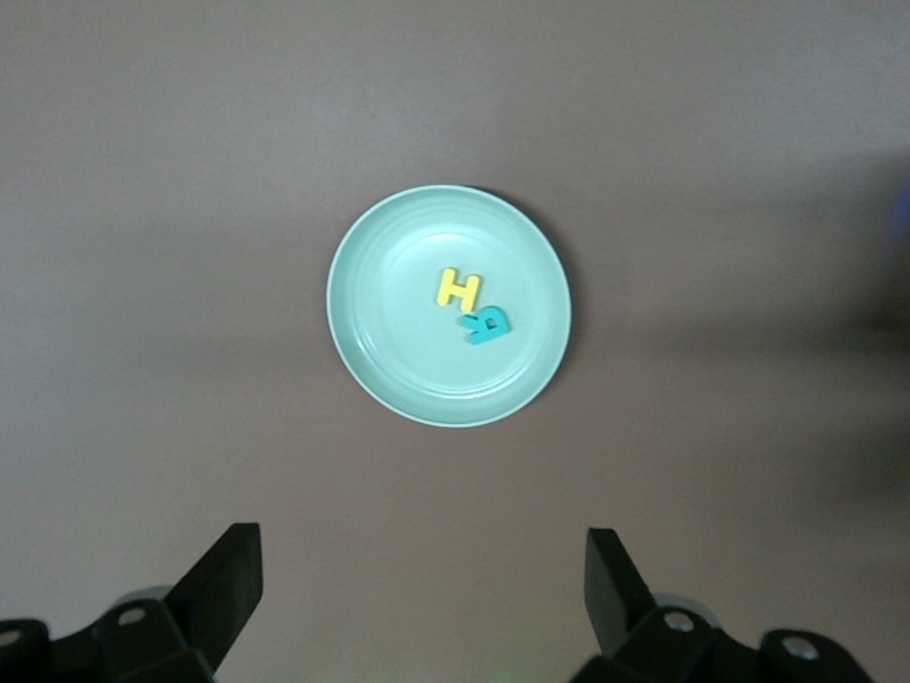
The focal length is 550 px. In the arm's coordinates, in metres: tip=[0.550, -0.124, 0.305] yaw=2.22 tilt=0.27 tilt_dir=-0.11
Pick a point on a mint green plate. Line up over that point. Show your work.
Mint green plate: at (444, 363)
Spot straight below the gripper: (517, 318)
Offset right in the picture ~ -0.063 m
Offset up in the picture ~ -0.041 m
Picture right, in the arm's axes = (cos(yaw), sin(yaw)) = (cos(2.22), sin(2.22)) = (-0.605, 0.797)
Picture up, in the arm's axes = (-sin(yaw), cos(yaw)) = (-0.797, -0.605)
Move = offset right * picture right + offset up * picture up = -0.063 * (-0.605, 0.797) + (-0.041) * (-0.797, -0.605) = (0.071, -0.025) m
New position = tip + move = (0.550, -0.124) + (0.071, -0.025) = (0.621, -0.149) m
Length of the move = sqrt(0.071**2 + (-0.025)**2) = 0.075 m
Lined up before the move (within 0.02 m)? 0.075 >= 0.02, so no
